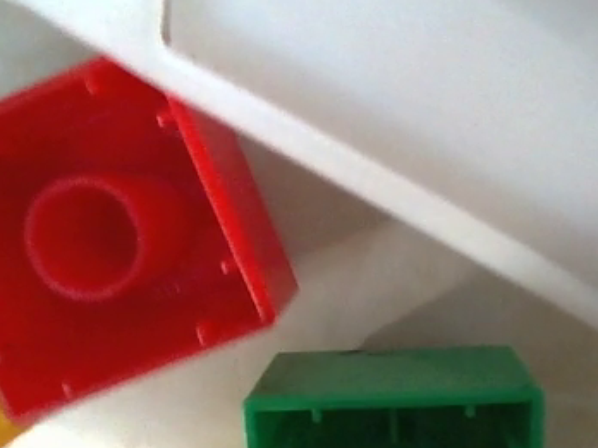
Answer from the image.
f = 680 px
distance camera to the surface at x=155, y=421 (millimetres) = 100
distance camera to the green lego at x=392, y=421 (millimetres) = 77
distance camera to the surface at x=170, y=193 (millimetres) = 80
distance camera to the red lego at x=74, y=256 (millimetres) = 76
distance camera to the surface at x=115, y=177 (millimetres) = 75
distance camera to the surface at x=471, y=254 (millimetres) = 61
